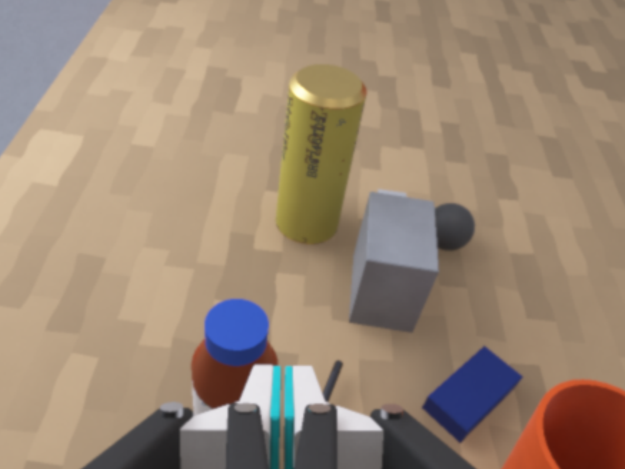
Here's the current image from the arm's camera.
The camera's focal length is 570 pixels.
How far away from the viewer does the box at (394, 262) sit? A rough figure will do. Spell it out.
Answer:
thirty-seven centimetres
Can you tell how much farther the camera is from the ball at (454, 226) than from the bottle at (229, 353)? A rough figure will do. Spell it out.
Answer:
twenty centimetres
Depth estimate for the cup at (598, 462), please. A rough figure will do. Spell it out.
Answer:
thirty centimetres
